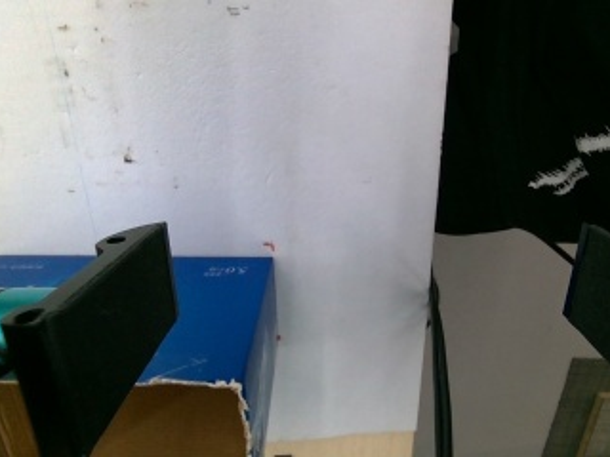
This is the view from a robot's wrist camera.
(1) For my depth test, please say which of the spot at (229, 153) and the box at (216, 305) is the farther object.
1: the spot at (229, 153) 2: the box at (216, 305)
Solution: 1
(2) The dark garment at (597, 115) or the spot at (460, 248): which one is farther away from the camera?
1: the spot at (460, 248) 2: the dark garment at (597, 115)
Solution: 1
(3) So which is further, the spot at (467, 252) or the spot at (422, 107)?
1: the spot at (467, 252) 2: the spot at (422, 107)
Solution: 1
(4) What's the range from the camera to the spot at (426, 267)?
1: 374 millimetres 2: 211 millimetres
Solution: 1
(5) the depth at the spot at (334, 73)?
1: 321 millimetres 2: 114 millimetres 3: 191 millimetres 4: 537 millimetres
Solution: 1
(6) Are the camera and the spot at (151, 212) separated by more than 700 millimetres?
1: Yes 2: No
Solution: 2
